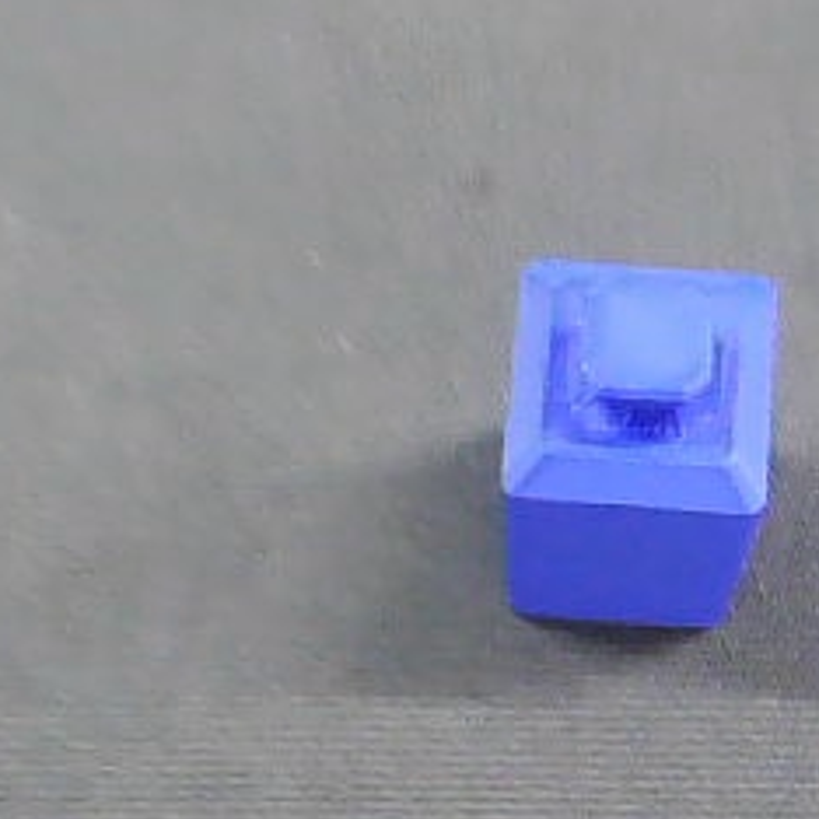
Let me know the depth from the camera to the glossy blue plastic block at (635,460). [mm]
293 millimetres
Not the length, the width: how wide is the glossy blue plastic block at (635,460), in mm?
45 millimetres
